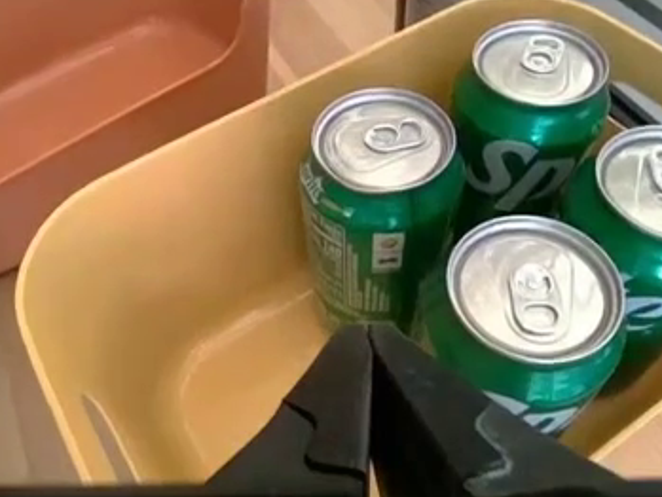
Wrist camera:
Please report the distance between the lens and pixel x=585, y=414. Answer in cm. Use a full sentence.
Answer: The range from the camera to pixel x=585, y=414 is 28.8 cm.
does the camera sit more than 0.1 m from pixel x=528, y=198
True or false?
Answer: True.
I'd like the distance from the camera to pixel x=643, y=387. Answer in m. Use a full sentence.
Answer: From where the picture was taken, pixel x=643, y=387 is about 0.277 m away.
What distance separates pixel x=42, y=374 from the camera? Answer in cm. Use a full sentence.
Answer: Relative to the camera, pixel x=42, y=374 sits at a depth of 18.7 cm.
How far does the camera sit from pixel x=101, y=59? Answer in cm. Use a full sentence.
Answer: The camera sees pixel x=101, y=59 at a depth of 46.6 cm.
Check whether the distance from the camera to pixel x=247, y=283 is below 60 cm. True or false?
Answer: True.
